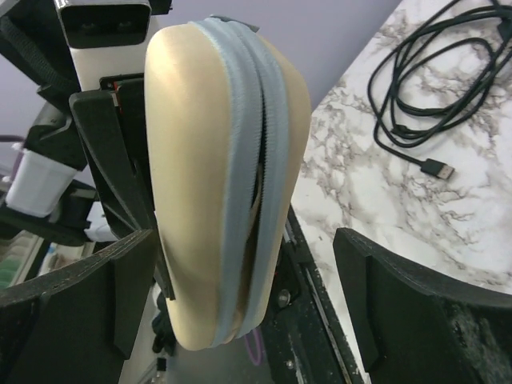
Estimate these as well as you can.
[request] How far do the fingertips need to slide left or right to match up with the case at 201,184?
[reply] 1.2 cm to the left, approximately.
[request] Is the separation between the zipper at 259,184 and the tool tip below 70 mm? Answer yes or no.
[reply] Yes
